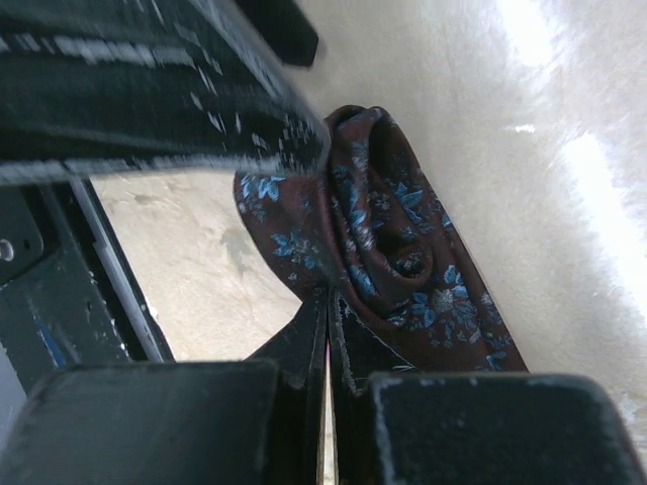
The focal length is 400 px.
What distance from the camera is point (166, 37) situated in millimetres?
70

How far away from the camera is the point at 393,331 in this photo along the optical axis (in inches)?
5.43

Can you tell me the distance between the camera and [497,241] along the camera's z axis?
13.8cm

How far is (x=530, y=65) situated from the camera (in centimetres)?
12.4

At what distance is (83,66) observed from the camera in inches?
2.75

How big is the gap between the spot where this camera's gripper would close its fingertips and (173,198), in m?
0.097

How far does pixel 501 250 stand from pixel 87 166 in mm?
124

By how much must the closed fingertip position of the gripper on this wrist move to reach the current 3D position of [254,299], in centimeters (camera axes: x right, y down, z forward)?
(-3.5, 0.6, 3.6)

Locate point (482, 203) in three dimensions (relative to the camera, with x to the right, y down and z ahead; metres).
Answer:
(0.052, -0.016, 0.138)

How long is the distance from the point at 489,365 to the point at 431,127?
84mm

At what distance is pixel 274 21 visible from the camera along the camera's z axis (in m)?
0.129

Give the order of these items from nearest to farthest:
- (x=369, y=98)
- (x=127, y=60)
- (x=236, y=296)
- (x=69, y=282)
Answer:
(x=127, y=60), (x=369, y=98), (x=236, y=296), (x=69, y=282)

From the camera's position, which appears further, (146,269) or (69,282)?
(69,282)

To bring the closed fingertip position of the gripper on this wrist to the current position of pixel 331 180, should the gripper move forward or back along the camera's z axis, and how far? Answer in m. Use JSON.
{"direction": "back", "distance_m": 0.028}

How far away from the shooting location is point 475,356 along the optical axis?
135 millimetres

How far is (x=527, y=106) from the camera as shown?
12.7cm

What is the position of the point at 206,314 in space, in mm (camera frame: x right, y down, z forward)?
(-62, 33, 199)

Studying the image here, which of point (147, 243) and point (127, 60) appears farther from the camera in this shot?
point (147, 243)

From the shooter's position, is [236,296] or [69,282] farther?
[69,282]

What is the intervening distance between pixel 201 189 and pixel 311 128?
0.112 metres

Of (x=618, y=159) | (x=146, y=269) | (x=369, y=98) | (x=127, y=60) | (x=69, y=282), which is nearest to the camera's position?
(x=127, y=60)

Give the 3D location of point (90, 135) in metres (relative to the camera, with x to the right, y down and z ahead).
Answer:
(-0.048, -0.022, 0.078)

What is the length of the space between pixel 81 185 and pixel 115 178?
0.032 meters

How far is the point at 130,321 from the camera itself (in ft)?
0.738

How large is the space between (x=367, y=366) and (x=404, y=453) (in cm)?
4.9

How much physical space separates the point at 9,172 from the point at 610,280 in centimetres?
16.0

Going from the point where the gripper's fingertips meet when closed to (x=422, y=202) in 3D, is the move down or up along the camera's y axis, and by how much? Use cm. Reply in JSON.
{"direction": "up", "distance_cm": 3.4}
